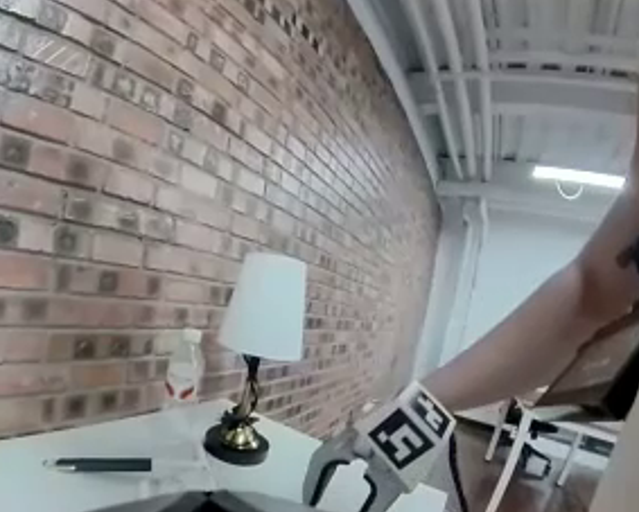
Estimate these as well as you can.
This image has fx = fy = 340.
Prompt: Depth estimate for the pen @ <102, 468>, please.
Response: The pen @ <102, 468> sits about 35.0 centimeters away.

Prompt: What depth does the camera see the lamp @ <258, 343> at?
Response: 59.3 centimeters from the camera.

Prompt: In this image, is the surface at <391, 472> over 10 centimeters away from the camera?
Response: yes

